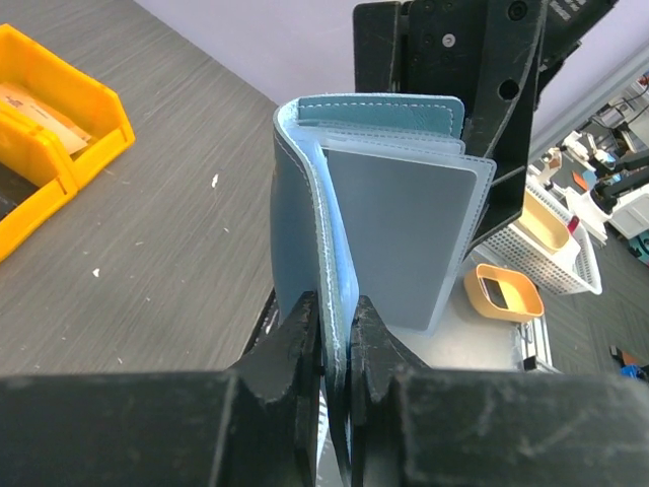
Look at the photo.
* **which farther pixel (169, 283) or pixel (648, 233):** pixel (648, 233)
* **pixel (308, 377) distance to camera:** 0.077 metres
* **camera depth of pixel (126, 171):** 0.595 metres
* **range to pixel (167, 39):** 0.802 metres
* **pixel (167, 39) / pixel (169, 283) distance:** 0.505 metres
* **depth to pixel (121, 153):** 0.579 metres
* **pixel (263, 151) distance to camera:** 0.771 metres
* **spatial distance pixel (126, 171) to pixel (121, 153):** 0.026 metres
